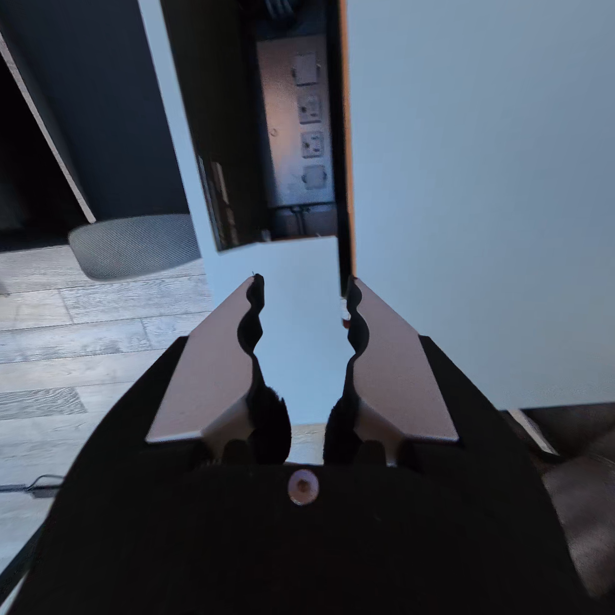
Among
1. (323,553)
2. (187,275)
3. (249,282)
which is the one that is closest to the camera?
(323,553)

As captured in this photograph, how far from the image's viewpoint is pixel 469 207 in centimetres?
28.2

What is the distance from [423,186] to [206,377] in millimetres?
292

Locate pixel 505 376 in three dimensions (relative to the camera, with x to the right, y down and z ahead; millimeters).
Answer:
(275, 96, 359)

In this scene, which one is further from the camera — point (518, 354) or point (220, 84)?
point (518, 354)

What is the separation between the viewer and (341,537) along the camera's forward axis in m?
0.043

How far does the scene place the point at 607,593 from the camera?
0.285 metres

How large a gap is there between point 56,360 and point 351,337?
1664 mm

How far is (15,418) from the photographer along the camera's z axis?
1348 millimetres

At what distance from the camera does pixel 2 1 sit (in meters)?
0.432

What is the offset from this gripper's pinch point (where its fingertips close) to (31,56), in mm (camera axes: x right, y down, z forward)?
(-495, -435, 310)

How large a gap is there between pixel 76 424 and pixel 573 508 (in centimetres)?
192.2

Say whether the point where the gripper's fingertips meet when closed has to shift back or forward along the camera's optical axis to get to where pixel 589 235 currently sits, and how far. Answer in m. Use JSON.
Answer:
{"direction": "forward", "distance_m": 0.140}

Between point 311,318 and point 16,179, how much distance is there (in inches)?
21.08

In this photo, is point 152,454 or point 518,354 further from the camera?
point 518,354

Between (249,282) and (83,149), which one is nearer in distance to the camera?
(249,282)

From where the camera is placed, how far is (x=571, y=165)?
268 mm

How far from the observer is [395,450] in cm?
6.5

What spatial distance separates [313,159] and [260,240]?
0.146m

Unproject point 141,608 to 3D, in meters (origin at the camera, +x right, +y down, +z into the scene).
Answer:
(-0.024, 0.043, 0.037)

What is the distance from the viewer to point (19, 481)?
4.989 ft

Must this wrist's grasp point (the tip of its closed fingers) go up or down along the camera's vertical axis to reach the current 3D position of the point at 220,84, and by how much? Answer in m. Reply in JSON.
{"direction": "up", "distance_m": 0.182}

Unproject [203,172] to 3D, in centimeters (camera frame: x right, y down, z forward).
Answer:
(-8.8, -11.4, 21.8)

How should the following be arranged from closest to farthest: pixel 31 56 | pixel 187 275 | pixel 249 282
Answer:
pixel 249 282 → pixel 31 56 → pixel 187 275

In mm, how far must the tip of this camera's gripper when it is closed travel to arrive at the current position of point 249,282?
38

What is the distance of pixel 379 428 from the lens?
0.219 ft

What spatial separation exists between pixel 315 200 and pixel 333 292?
0.470 ft
